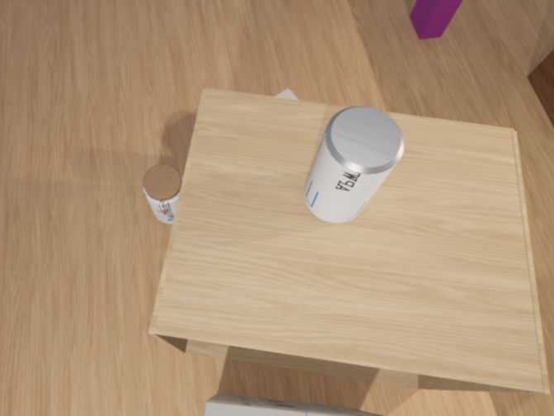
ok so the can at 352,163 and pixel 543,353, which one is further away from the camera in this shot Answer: Pixel 543,353 is the farther one.
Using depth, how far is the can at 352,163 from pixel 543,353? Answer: Just about 27.3 cm.
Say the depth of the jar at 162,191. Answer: Depth: 63.9 cm.
